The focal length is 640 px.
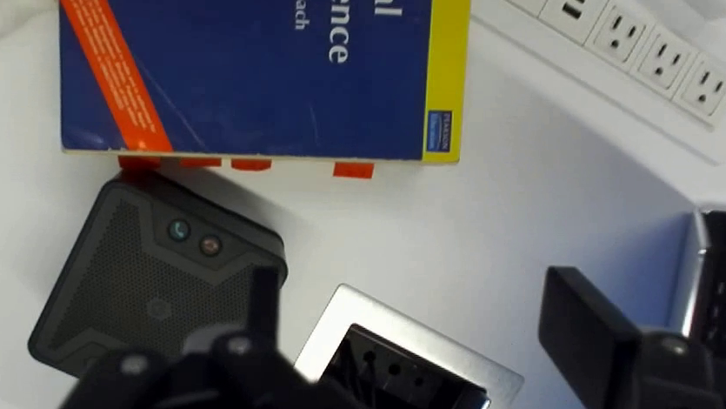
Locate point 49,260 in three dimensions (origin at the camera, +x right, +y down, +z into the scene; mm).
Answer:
(-214, 38, 416)

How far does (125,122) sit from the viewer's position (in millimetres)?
372

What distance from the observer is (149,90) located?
372 mm

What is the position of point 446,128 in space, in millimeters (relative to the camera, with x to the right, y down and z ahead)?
(51, -47, 410)

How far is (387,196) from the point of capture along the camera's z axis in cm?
45.9

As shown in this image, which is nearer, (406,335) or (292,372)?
(292,372)

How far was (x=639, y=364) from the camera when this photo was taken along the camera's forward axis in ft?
0.39

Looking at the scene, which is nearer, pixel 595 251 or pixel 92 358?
pixel 92 358

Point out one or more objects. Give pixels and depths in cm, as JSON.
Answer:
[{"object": "green phone button", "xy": [177, 231], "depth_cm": 36.9}]

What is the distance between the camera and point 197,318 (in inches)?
14.83

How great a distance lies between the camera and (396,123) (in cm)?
40.3

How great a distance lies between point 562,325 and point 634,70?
37.3 cm

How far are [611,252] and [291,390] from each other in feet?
1.47

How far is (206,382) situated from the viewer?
4.48 inches

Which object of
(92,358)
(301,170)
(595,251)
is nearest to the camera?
(92,358)

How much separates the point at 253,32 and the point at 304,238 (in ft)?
0.48

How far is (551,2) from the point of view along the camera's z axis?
0.46 metres

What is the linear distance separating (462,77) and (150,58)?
190 mm
